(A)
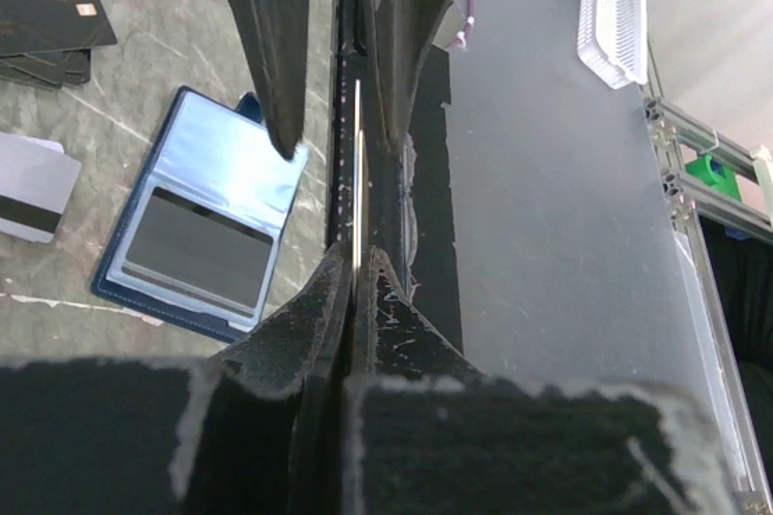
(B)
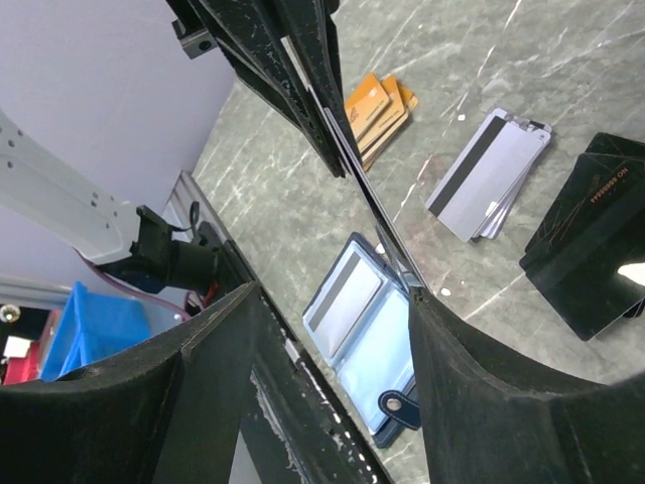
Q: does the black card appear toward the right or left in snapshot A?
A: Left.
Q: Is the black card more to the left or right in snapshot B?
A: Right.
